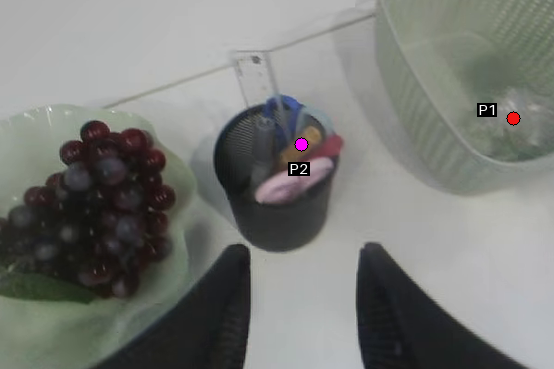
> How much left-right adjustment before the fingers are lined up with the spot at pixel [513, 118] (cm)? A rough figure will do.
right by 18 centimeters
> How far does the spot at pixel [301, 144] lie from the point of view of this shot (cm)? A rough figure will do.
about 28 centimeters
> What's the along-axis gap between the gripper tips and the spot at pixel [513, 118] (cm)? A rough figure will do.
about 27 centimeters
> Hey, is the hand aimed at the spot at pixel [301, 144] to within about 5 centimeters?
yep
